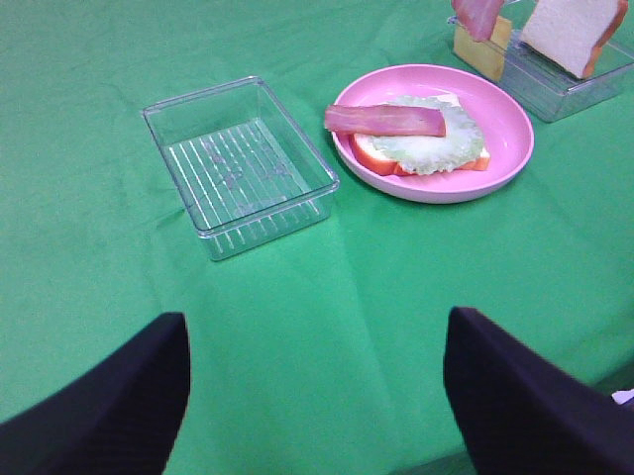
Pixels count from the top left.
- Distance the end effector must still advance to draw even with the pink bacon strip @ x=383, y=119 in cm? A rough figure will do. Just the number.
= 41
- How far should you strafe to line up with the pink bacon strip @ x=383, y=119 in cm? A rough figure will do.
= 8 to the right
